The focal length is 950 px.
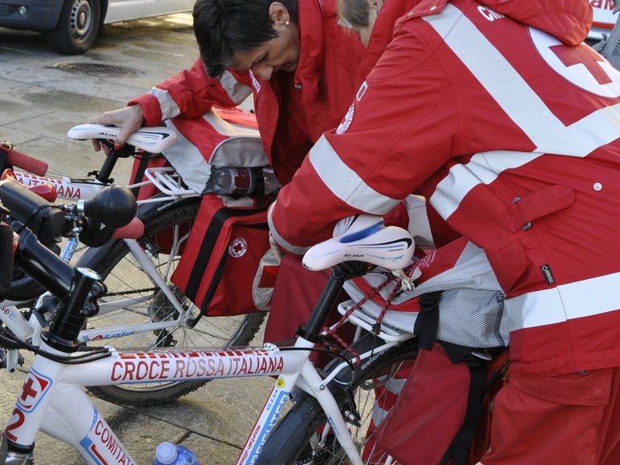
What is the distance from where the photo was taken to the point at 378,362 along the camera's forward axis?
2.51m

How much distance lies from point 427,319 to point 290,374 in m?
0.35

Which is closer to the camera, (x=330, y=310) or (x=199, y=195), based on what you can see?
(x=330, y=310)

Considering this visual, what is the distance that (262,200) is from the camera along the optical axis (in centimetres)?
307

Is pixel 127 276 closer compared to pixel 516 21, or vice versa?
pixel 516 21

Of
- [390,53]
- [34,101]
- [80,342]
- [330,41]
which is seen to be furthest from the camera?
[34,101]

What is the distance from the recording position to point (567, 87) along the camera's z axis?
201 centimetres

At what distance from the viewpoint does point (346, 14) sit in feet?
8.07

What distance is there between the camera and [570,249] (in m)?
1.99

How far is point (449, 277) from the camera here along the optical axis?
7.40 feet

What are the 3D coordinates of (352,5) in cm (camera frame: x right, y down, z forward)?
(10, -57, 243)

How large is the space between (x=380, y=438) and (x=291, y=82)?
47.1 inches

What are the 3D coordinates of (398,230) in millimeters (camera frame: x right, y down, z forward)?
(199, -4, 2214)

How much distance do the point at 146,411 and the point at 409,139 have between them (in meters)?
1.85

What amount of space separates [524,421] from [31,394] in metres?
1.03

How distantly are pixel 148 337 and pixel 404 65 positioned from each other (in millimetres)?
2001

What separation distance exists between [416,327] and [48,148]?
431 cm

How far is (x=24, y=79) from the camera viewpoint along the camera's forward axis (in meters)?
7.97

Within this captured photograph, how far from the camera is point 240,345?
11.6 ft

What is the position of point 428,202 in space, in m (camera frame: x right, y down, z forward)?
(0.29, -0.07, 2.39)

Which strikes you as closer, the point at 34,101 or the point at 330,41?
the point at 330,41

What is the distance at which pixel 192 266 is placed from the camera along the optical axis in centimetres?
297

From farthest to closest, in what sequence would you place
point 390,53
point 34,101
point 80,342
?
point 34,101 → point 390,53 → point 80,342
